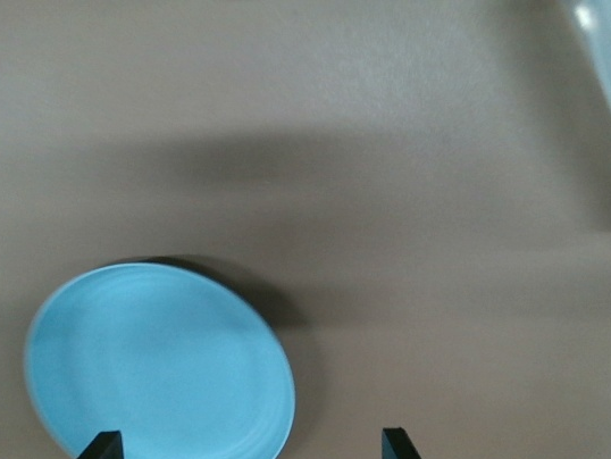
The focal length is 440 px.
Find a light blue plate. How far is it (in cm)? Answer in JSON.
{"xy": [148, 351], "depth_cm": 33.5}
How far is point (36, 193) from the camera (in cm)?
30.5
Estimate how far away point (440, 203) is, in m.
0.282
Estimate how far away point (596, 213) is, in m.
0.274
